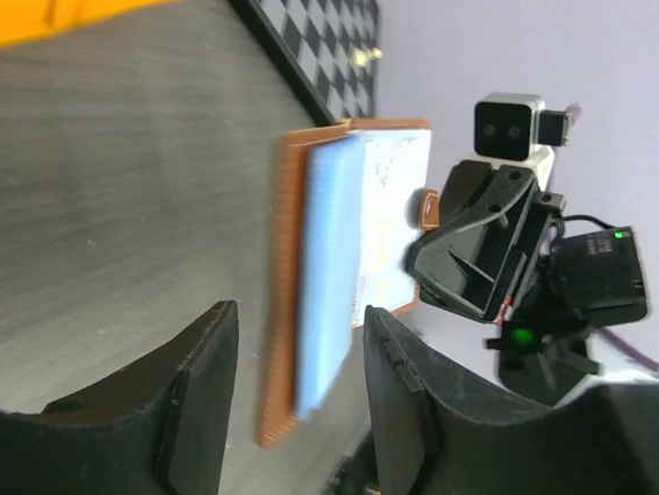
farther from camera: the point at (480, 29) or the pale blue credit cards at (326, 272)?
the point at (480, 29)
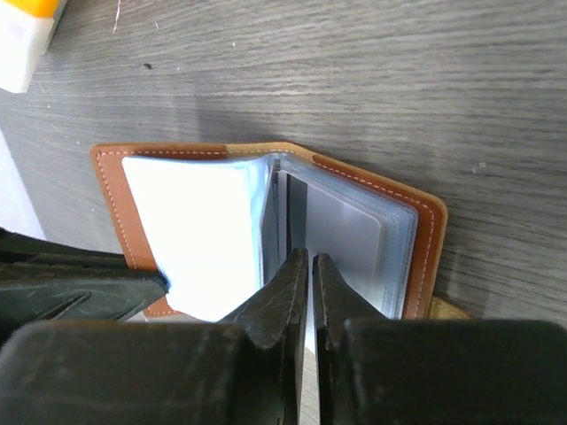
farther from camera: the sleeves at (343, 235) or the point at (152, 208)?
the point at (152, 208)
